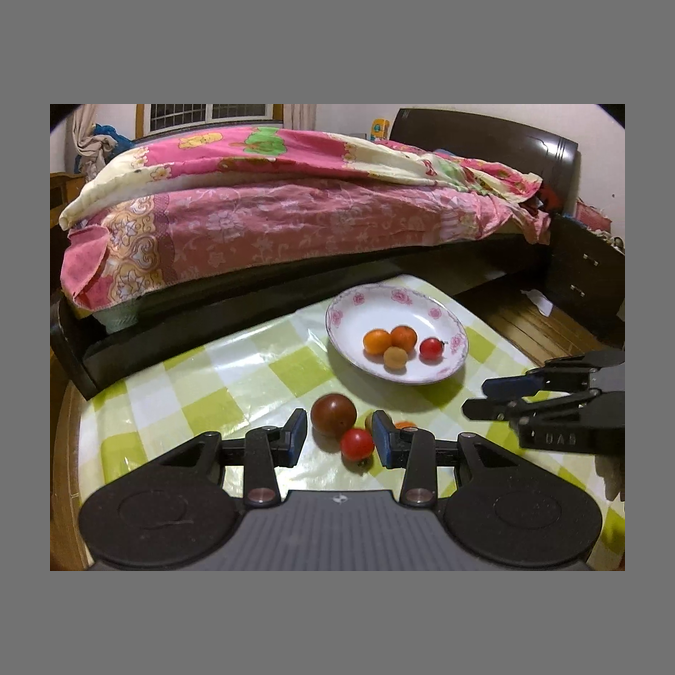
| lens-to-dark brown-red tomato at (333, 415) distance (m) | 0.222 |
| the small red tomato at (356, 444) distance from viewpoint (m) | 0.213 |
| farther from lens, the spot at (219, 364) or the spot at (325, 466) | spot at (219, 364) |
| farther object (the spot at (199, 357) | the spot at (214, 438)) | spot at (199, 357) |
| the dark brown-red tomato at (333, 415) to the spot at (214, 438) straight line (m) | 0.143 |
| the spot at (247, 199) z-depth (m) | 0.269 |
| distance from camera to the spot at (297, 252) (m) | 0.329 |
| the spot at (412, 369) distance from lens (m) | 0.308 |
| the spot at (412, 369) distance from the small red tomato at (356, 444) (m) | 0.132 |
